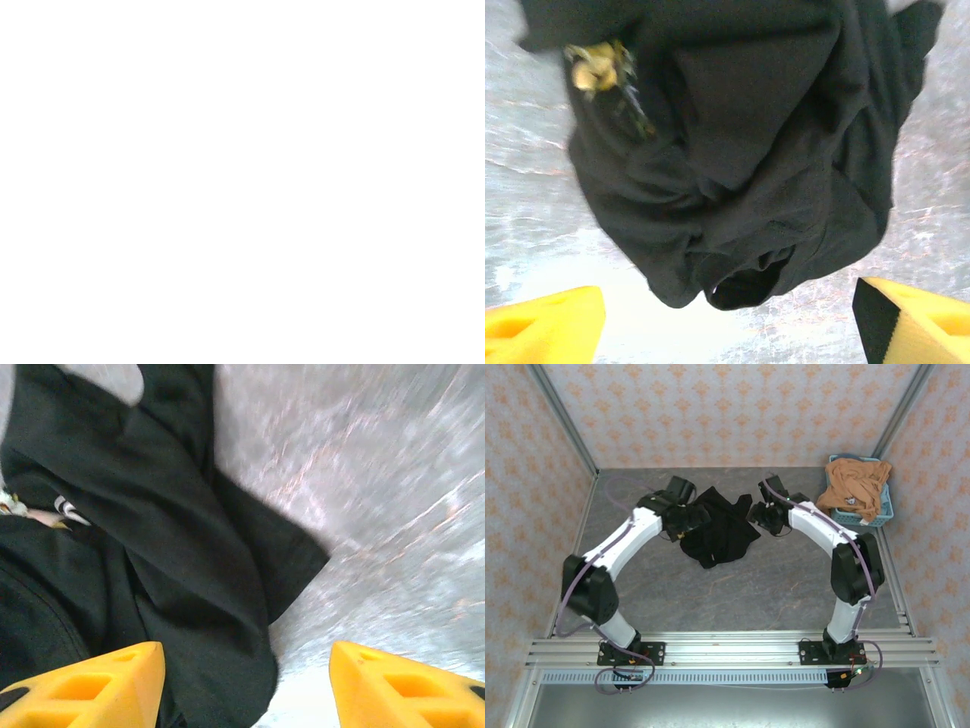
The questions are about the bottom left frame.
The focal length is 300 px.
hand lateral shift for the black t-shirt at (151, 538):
left 0.053 m
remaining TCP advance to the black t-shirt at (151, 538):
0.083 m
